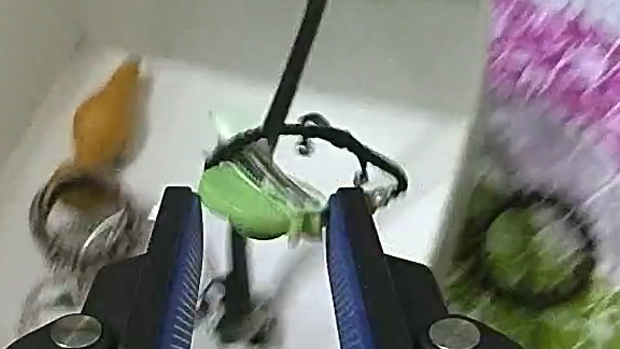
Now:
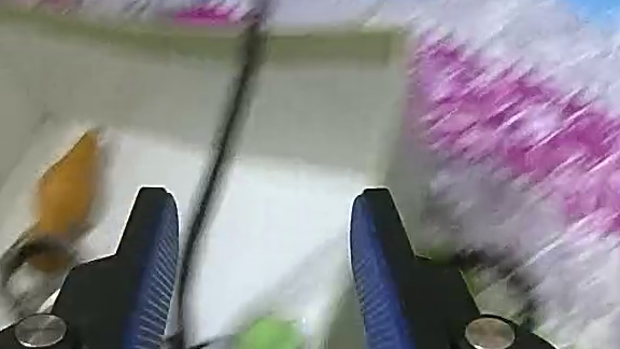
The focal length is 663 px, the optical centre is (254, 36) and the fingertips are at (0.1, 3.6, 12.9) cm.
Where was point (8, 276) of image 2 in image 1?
[43, 215]
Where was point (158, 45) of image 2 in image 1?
out of view
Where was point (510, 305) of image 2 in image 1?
[568, 244]
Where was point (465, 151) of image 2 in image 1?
[522, 89]
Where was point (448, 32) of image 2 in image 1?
out of view
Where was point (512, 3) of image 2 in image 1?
out of view
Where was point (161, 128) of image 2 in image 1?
[204, 59]
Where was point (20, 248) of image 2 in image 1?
[56, 185]
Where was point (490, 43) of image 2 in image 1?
out of view
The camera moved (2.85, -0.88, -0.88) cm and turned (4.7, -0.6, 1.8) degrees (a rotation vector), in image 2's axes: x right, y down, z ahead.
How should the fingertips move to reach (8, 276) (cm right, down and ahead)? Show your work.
Match in image 1: (43, 215)
Lens distortion: too large to triangulate
Depth ≈ 28.8 cm
Right of the camera ≈ -11.8 cm
Down from the camera ≈ 11.5 cm
Offset = (right, down, depth) − fingertips = (-11.8, 11.5, 28.8) − (0.1, 3.6, 12.9) = (-11.9, 7.9, 15.9) cm
If I closed now, would that point be between the fingertips? no
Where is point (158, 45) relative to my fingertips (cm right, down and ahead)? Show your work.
Match in image 1: out of view, so can't triangulate
Depth ≈ 27.0 cm
Right of the camera = (x − centre x) × depth / focal length = (158 − 254) × 27.0 / 663 = -3.9 cm
Down from the camera = (y − centre y) × depth / focal length = (45 − 36) × 27.0 / 663 = 0.4 cm
Offset = (right, down, depth) − fingertips = (-3.9, 0.4, 27.0) − (0.1, 3.6, 12.9) = (-4.0, -3.2, 14.1) cm
If I closed now, would that point be between the fingertips? no
